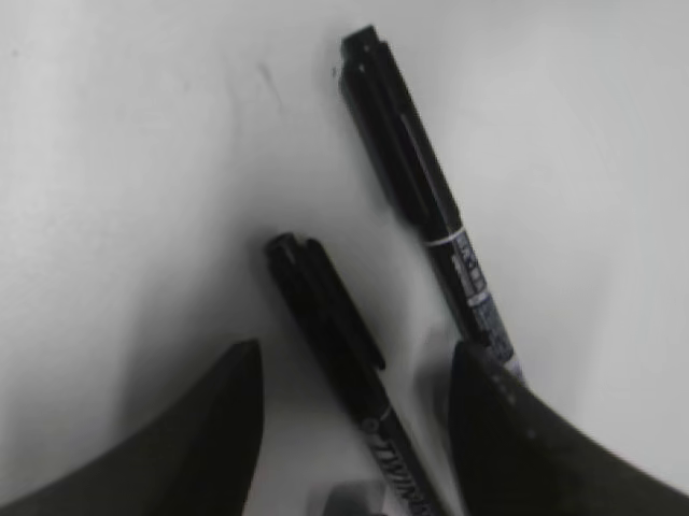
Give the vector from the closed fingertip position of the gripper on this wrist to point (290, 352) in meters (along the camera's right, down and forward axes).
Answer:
(-0.015, -0.004, 0.008)

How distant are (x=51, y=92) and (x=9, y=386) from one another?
6.2cm

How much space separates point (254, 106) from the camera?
0.375ft

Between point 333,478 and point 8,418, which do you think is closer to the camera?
point 8,418

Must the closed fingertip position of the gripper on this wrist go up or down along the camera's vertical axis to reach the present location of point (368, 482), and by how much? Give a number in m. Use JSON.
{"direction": "down", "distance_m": 0.033}

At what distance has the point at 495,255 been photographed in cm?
13.8

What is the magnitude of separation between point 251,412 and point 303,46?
3.03 inches

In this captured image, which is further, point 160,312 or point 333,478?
point 333,478

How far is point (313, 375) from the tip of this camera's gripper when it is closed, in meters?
0.015

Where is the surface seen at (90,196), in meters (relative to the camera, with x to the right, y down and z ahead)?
(-0.052, -0.009, 0.110)

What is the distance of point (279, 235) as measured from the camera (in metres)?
0.121

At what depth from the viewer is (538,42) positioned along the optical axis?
0.128 metres

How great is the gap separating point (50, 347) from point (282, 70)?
0.077 meters

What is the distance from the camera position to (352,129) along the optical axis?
121 mm

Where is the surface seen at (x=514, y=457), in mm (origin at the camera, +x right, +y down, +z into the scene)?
(25, 33, 80)

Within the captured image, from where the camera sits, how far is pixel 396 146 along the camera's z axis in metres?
0.118

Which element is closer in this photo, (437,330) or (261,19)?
(261,19)

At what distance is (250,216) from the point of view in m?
0.119

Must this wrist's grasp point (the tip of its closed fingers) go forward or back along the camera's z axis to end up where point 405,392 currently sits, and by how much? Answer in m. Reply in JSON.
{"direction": "forward", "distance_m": 0.018}

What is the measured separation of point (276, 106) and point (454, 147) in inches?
1.74

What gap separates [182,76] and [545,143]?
0.088 m

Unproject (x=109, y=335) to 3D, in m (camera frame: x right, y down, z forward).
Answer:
(-0.051, 0.021, 0.117)

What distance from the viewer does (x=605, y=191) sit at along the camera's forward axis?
5.60 inches

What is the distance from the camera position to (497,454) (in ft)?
0.289

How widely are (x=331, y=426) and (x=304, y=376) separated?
1.6 centimetres
